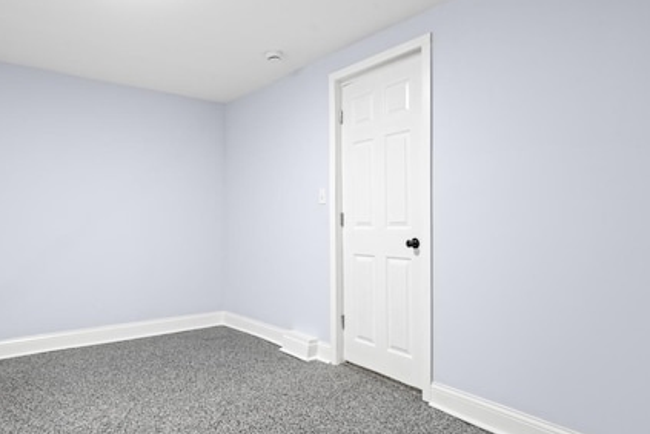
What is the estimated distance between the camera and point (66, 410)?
256cm

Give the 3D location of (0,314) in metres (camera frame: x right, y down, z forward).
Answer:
(-2.70, 0.81, 3.59)

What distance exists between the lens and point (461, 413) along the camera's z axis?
2.62 metres

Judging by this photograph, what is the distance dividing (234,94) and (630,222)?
12.3 feet

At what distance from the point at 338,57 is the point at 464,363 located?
240 centimetres

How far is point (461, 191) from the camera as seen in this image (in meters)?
2.69

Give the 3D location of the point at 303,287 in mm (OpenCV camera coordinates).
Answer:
(-196, 610, 3916)

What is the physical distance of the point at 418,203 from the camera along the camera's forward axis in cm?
299

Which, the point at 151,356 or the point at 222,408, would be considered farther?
the point at 151,356

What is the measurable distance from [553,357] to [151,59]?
3.54 metres

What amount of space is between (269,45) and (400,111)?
3.76 feet

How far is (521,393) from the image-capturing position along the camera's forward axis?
2.39 metres

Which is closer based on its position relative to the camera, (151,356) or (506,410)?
(506,410)

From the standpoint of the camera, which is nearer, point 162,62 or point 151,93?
point 162,62

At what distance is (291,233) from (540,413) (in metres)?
2.39

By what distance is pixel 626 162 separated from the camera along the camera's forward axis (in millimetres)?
2050

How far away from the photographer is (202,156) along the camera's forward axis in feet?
15.9

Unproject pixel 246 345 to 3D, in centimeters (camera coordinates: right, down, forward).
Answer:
(-72, 117, 406)

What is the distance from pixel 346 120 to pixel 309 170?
55cm

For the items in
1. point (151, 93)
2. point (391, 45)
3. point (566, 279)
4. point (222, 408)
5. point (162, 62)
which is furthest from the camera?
point (151, 93)

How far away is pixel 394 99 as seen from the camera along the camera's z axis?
319 centimetres

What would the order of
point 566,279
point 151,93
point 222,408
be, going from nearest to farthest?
1. point 566,279
2. point 222,408
3. point 151,93

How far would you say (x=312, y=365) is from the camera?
3.51 meters
